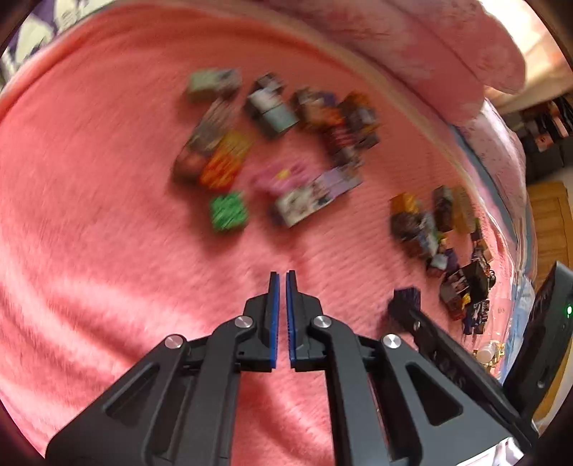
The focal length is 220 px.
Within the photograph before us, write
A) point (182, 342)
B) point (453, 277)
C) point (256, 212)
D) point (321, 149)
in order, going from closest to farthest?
point (182, 342) < point (256, 212) < point (321, 149) < point (453, 277)

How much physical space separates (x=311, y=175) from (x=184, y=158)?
105 mm

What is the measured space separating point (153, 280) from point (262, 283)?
2.92 inches

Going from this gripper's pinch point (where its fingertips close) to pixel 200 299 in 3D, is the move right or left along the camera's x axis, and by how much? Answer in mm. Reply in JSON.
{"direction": "left", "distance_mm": 52}

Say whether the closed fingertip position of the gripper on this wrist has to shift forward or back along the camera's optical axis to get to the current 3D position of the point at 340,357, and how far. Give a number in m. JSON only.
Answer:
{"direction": "back", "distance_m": 0.071}

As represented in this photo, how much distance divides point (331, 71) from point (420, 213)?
209mm

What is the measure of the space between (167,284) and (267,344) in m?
0.087

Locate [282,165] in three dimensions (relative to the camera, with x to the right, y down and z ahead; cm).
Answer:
(-0.1, -5.2, 17.6)

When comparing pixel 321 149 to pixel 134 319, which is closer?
pixel 134 319

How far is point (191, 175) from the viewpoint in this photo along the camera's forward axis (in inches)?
5.43

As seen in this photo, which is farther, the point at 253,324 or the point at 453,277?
the point at 453,277

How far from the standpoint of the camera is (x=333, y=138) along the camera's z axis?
0.191 metres

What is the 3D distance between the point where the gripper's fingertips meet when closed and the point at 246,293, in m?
0.028

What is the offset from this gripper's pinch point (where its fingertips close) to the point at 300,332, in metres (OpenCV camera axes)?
(0.007, 0.004, -0.055)

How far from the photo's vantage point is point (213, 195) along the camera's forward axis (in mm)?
151

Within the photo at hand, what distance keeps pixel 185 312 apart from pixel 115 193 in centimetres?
9.4

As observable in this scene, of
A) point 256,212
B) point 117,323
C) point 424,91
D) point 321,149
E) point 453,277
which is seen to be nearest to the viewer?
point 117,323

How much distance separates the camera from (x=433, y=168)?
273 millimetres

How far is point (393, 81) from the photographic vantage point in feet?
0.949

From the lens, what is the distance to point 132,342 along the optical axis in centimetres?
10.5

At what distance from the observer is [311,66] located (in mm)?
219

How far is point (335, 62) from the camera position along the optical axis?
0.238 meters

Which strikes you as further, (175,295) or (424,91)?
(424,91)

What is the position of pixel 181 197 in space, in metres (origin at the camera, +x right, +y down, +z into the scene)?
(-0.071, -0.022, 0.142)

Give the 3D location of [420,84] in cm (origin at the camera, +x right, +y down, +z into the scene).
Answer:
(24.5, -25.6, 27.3)

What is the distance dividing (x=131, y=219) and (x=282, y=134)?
0.137 m

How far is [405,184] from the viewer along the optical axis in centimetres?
24.0
